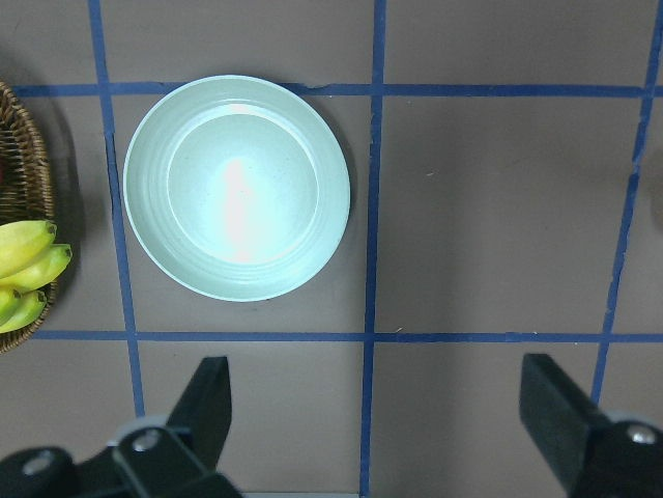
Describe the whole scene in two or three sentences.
A round, pale green dish sits on a grey surface divided by blue lines into a grid. At the left edge, a brown woven basket with yellow-green bananas is partly in view. Two black gripper fingers reach in from the bottom corners, and nothing is held between them.

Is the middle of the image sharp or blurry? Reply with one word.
Sharp

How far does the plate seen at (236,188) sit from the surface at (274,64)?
4.4 inches

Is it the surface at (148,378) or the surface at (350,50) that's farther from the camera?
the surface at (148,378)

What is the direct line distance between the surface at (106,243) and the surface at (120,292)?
2.0 inches

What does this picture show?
It shows a top-down view of a grey surface marked with a blue grid, with a pale green plate on it, part of a basket holding bananas at the left, and dark gripper fingers at the bottom.

